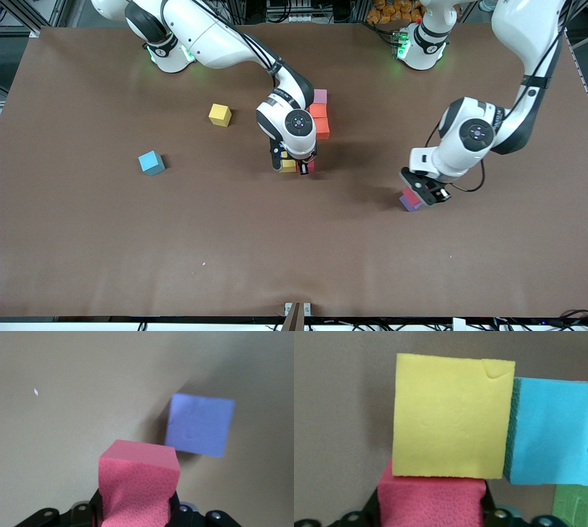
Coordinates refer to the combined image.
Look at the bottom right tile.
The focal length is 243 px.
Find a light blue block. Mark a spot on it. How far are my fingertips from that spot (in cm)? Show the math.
Where the fingertips would meet: at (433, 490), depth ≈ 16.4 cm
Light blue block: at (566, 433), depth ≈ 12.7 cm
Forward = object depth − fingertip depth = 12.7 − 16.4 = -3.7 cm
Right of the fingertips ≈ 7.3 cm
Down from the fingertips ≈ -4.4 cm
Total distance = √(forward² + right² + down²) = √((-3.7)² + 7.3² + (-4.4)²) = 9.3 cm
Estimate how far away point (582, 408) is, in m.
0.13
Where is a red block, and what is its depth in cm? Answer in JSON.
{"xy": [432, 514], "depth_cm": 13.2}
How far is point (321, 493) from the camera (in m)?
0.19
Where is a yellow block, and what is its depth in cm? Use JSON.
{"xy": [450, 417], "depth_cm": 12.1}
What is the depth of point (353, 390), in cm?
17.7
